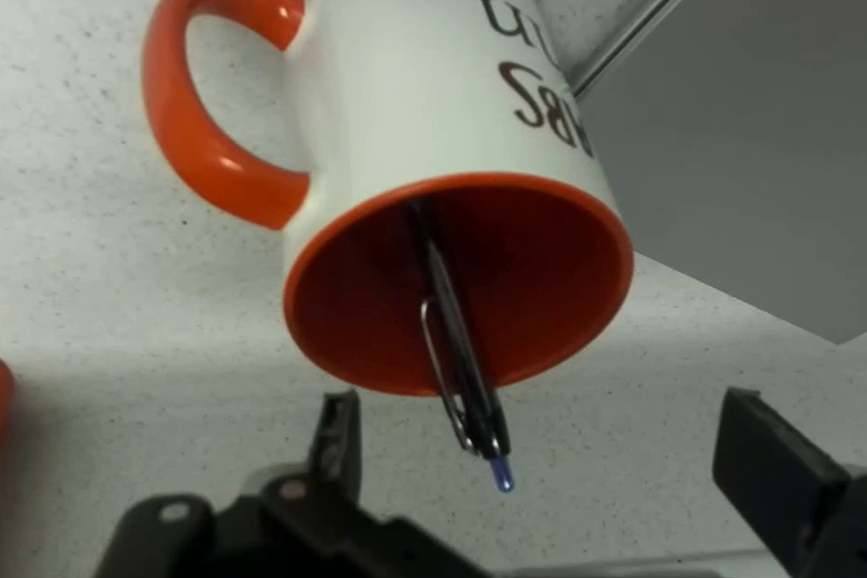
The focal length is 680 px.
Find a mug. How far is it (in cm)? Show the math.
Position in the image: (428, 93)
Edge pixels: (203, 197), (612, 197)
Span in pixels = 612 - 203 = 409 px
Real span ≈ 8.4 cm
Depth = focal length × real span / span in pixels = 680 × 8.4 / 409 = 14.0 cm
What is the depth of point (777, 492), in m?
0.14
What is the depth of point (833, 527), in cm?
9.7
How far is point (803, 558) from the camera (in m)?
0.13
